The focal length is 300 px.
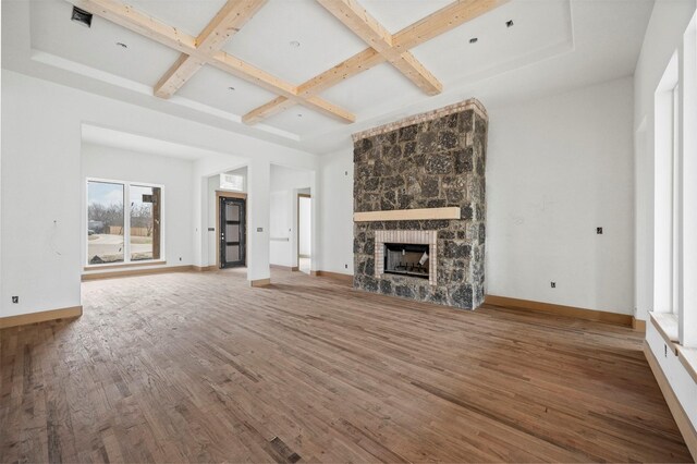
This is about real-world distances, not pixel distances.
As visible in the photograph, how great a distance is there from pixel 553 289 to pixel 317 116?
181 inches

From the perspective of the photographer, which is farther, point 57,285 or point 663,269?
point 57,285

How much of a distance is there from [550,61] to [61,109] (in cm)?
611

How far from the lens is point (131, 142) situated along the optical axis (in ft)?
22.1

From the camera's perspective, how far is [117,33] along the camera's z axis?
121 inches

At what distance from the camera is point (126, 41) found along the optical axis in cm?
320

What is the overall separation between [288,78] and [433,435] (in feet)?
13.8

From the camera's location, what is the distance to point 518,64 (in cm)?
348

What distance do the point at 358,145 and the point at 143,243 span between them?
637cm

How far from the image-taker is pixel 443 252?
4.61 metres

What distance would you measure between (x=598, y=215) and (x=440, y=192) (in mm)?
2026

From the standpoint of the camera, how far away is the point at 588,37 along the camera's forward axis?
9.72 ft

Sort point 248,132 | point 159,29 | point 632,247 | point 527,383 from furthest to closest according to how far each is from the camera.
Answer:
point 248,132, point 632,247, point 159,29, point 527,383

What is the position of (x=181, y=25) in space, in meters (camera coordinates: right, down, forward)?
(-1.68, -2.07, 2.98)

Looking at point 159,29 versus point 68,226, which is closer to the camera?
point 159,29

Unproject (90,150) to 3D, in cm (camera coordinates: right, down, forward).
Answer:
(-605, -191, 696)

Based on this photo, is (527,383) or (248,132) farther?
(248,132)

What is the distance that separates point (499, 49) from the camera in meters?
3.30

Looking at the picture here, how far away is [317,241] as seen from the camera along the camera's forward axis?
7.48 metres

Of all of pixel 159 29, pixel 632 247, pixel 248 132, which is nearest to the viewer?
pixel 159 29

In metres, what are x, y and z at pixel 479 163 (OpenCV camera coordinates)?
(2.05, -1.07, 4.64)

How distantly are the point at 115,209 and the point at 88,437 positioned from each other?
7.49 metres

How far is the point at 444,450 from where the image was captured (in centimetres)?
157
